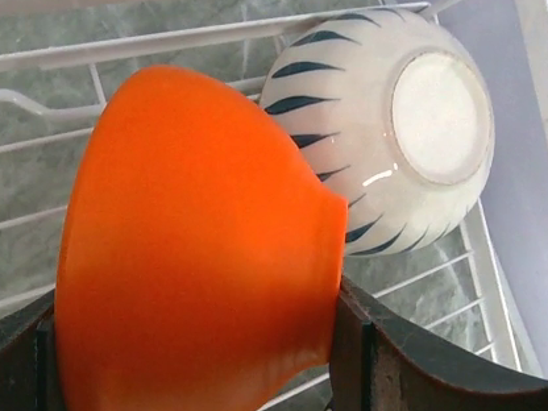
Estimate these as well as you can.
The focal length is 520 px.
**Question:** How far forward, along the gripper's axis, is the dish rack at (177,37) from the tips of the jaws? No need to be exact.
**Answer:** About 10 centimetres

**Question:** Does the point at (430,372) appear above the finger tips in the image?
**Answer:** No

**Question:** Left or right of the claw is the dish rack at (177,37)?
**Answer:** Left

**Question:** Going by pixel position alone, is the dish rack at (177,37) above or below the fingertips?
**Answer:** Above

